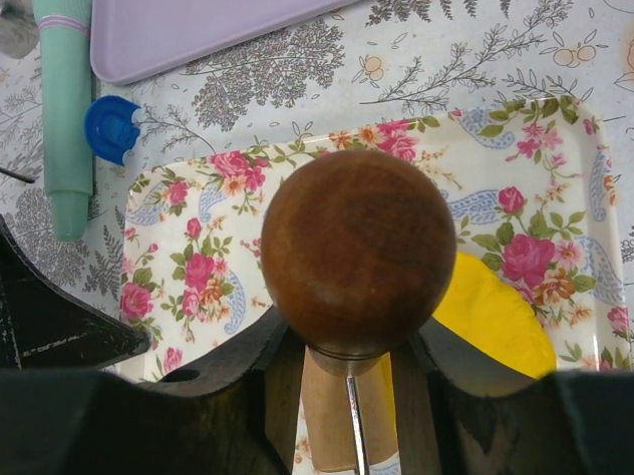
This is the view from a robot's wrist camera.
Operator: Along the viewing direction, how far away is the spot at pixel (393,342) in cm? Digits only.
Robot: 8.0
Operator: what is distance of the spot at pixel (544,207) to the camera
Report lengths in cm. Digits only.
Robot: 20.4
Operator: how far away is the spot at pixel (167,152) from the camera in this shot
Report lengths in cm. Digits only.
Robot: 33.1
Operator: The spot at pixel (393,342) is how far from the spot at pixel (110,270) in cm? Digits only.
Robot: 31.0
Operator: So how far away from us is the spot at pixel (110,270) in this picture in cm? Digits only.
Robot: 33.9
